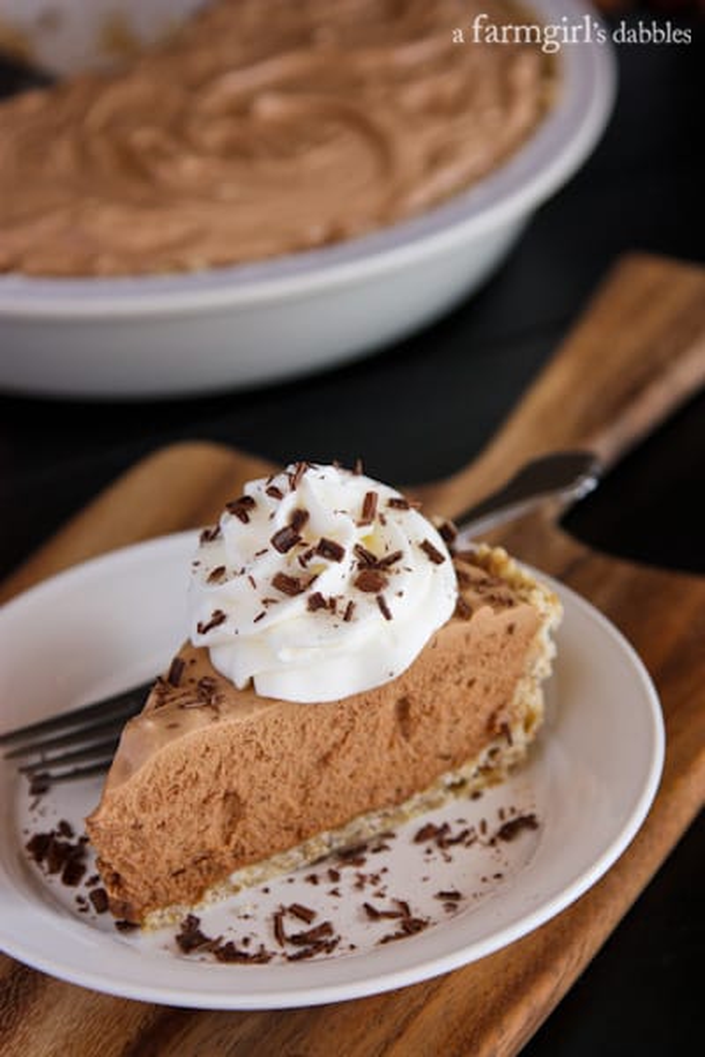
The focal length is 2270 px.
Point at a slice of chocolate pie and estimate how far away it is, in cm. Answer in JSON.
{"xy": [318, 693], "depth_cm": 48.3}
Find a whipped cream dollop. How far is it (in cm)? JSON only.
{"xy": [318, 583], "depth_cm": 48.4}
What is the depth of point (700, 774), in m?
0.507
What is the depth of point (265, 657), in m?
0.479
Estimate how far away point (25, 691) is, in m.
0.532
